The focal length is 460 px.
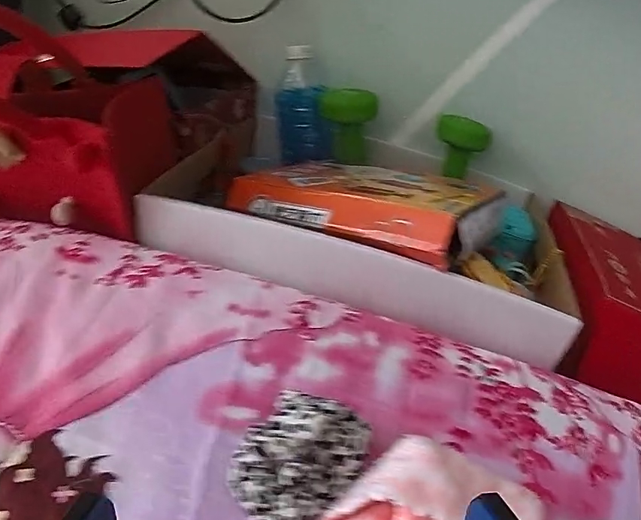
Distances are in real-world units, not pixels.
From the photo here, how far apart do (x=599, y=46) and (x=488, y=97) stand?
0.185 m

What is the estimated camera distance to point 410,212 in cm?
37.6

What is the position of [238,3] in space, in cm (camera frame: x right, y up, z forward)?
(-10.5, 37.6, 58.3)

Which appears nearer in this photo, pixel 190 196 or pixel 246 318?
pixel 246 318

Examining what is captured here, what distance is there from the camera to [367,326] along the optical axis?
35.6 centimetres

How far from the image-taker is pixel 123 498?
0.200 meters

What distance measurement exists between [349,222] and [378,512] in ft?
0.838

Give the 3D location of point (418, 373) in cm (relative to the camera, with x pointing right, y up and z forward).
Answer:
(7.2, -8.0, 32.1)

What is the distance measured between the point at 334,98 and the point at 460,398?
40.5 centimetres

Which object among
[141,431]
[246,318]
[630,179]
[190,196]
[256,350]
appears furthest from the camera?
[630,179]

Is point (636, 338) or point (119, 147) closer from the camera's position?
point (119, 147)

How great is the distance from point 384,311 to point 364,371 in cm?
8.7

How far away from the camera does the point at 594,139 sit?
1.845 feet

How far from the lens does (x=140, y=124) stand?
0.387 metres

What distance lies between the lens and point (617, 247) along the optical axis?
519mm

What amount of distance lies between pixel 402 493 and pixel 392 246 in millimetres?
225

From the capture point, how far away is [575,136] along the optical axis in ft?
1.868

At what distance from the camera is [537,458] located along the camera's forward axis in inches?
10.70

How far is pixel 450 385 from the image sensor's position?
1.035 ft

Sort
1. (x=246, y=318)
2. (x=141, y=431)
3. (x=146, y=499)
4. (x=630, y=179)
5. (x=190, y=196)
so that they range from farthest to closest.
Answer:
1. (x=630, y=179)
2. (x=190, y=196)
3. (x=246, y=318)
4. (x=141, y=431)
5. (x=146, y=499)

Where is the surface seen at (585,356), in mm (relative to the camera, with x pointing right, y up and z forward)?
(270, -82, 406)

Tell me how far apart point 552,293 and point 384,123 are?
1.092 ft

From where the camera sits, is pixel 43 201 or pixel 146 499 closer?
pixel 146 499
